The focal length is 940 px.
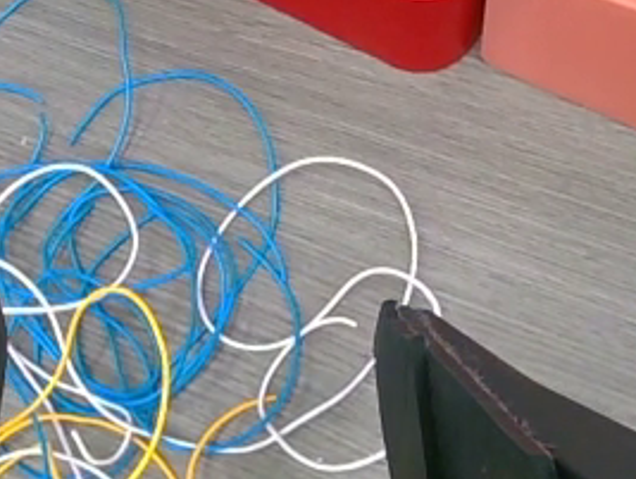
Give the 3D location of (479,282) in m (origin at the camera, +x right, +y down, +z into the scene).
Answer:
(0.057, 0.015, 0.343)

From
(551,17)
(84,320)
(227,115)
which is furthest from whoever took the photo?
(227,115)

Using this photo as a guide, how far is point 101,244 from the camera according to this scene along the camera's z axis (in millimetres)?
358

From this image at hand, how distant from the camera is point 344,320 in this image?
1.117 feet

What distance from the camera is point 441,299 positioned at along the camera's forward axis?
0.34 metres

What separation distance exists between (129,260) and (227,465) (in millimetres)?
82

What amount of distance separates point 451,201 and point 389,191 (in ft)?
0.07

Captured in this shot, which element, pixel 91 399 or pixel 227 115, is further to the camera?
pixel 227 115

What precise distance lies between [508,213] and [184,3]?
160mm

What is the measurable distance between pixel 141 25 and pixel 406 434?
0.955ft

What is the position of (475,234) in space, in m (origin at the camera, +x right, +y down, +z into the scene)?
(0.056, -0.002, 0.349)

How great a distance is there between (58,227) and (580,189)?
198 mm

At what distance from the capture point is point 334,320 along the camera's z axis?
34.1cm

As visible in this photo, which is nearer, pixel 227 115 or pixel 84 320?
pixel 84 320

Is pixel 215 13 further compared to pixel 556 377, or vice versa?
pixel 215 13

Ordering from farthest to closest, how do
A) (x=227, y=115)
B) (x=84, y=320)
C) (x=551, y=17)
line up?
(x=227, y=115), (x=84, y=320), (x=551, y=17)

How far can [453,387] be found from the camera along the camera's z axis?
0.12m

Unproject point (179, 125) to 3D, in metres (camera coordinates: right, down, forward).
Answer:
(-0.056, -0.046, 0.373)

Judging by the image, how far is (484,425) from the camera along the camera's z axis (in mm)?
103

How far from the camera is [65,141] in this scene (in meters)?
0.38

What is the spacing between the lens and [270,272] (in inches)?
13.73

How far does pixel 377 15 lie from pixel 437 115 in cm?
4.7

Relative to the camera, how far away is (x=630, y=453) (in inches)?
3.62
